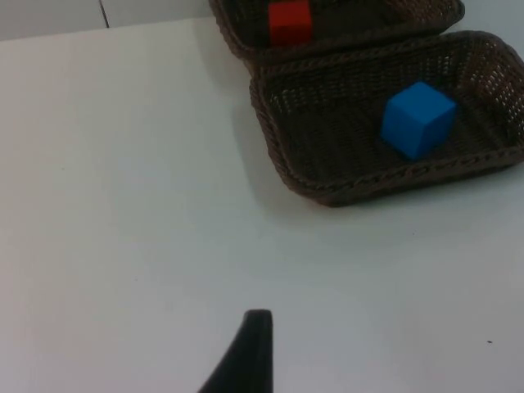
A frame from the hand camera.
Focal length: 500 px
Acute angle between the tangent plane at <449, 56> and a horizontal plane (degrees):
74 degrees
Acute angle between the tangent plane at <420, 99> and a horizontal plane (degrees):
0 degrees
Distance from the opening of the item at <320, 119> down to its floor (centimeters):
5.1 cm
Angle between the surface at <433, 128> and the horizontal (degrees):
90 degrees
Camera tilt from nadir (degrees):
41 degrees
